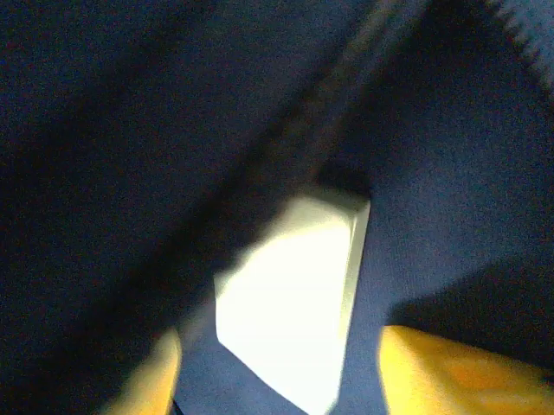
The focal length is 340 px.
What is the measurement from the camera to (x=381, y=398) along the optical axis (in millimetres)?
100

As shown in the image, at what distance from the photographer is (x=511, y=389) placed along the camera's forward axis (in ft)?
0.198

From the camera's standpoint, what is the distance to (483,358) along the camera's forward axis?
0.071 meters

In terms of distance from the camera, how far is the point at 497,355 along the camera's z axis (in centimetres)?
7.2

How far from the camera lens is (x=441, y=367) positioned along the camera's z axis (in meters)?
0.067

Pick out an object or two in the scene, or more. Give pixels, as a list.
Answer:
- pale block (289, 303)

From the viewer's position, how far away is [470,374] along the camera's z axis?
0.068 meters

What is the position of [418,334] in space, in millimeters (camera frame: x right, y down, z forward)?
(34, 30, 82)

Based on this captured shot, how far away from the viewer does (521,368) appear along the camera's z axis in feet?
0.218

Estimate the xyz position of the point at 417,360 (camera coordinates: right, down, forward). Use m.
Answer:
(0.029, 0.031, 0.070)

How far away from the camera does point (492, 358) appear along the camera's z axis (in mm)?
71
